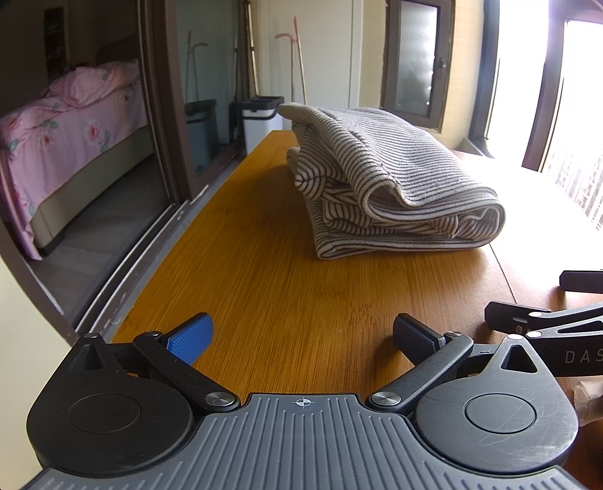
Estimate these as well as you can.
Relative to the camera, the point at <330, 350> sits at a depth of 0.15 m.
Relative to the camera, the point at <211, 39> sits at a depth of 1.31 m.
Relative to the camera, the point at <315, 60> sits at a depth of 1.43 m.
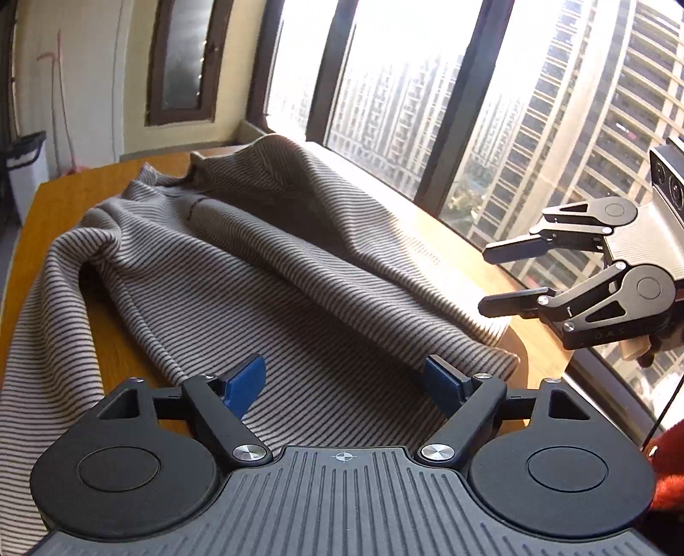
Relative to the camera, the point at <204, 53> sits at a depth of 1.34 m.
Relative to the camera, the point at <496, 273> sits at a depth of 0.40 m.
Relative to the camera, the point at <260, 292> sits at a depth of 0.22 m.
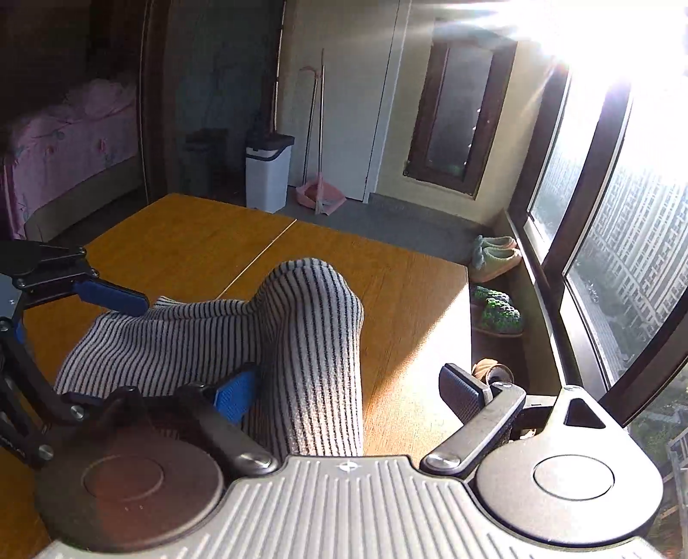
Relative to the camera, the point at <611, 180> sits at a depth of 0.78 m.
Relative to the camera, the point at <416, 71> sits at a depth of 1.38 m.
Relative to the camera, the point at <531, 105> sits at a depth of 1.28 m.
